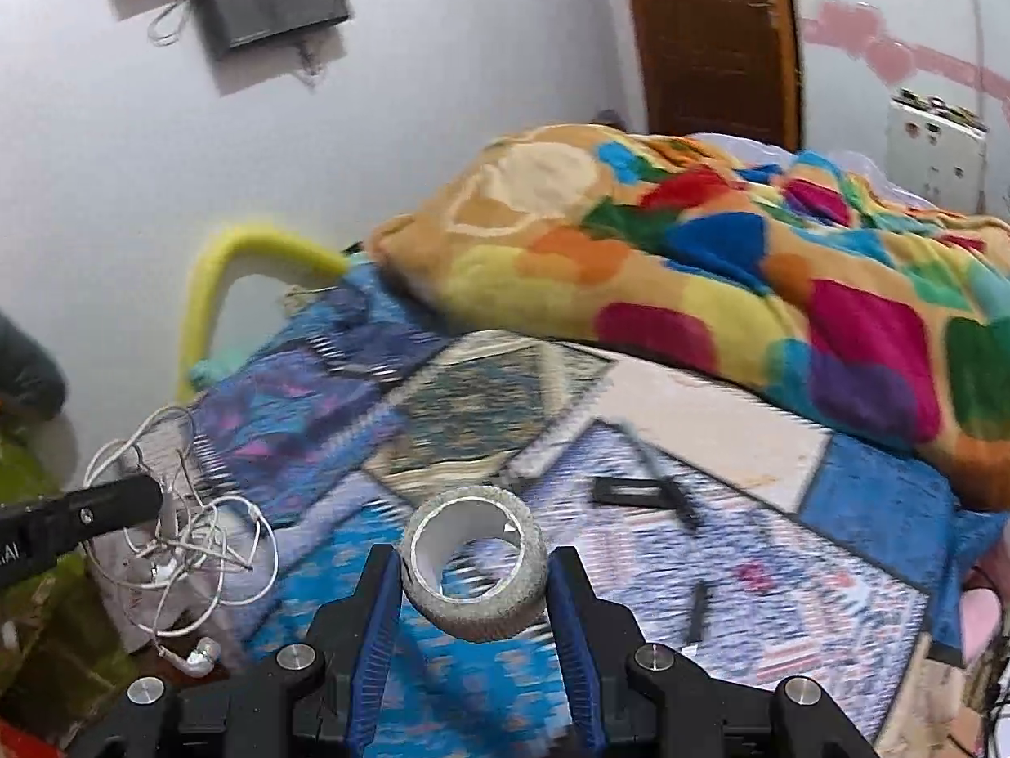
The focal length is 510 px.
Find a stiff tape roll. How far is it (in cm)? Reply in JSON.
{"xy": [452, 519], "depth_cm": 12.9}
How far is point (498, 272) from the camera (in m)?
0.62
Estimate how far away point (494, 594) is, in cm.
11.5
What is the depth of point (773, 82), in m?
1.65
